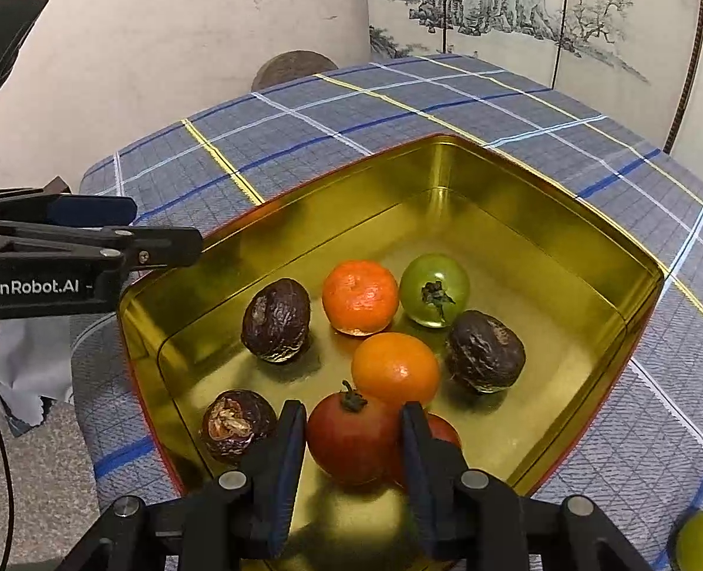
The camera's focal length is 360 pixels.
<question>What is the distance between the camera and the spot at (441, 33)? No need to be exact. Don't use digits.</question>
<answer>One thousand one hundred thirty-nine millimetres.</answer>
<question>What is the distance between the camera and the spot at (145, 144)? No need to be exact. Don't use digits.</question>
<answer>Four hundred three millimetres.</answer>
<question>What is the distance between the camera and the spot at (448, 307)? No need to be exact. Don't use digits.</question>
<answer>One hundred sixty millimetres.</answer>
<question>What is the distance between the camera and the spot at (339, 459)? No need to be exact. Don't use digits.</question>
<answer>Ninety-four millimetres.</answer>
<question>What is the distance between the camera and the spot at (211, 205)? No need to be exact. Don't use digits.</question>
<answer>Two hundred seventy-seven millimetres.</answer>
<question>What is the distance between the camera and the spot at (458, 398)? No need to be exact. Don't use digits.</question>
<answer>One hundred fifty-seven millimetres.</answer>
<question>What distance is the spot at (219, 405) from the camera at? No need to be exact. Don't use digits.</question>
<answer>One hundred forty millimetres.</answer>
<question>Based on this photo, what's the distance between the spot at (339, 459) and the spot at (219, 405)? No need to be exact. Don't use digits.</question>
<answer>Sixty-nine millimetres.</answer>
